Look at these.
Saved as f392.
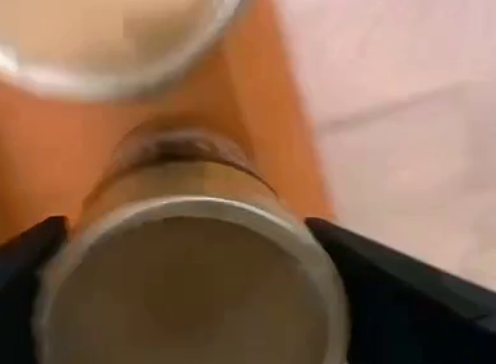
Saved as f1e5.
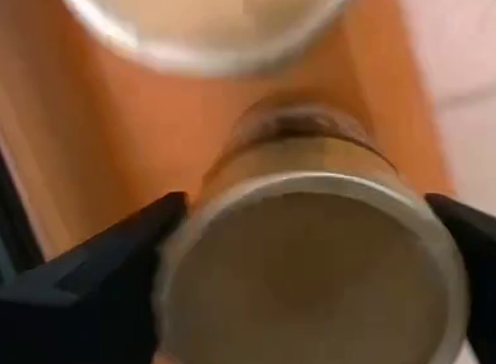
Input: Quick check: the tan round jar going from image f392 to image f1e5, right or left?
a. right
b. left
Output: a.
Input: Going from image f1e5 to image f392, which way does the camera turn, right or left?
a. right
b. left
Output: a.
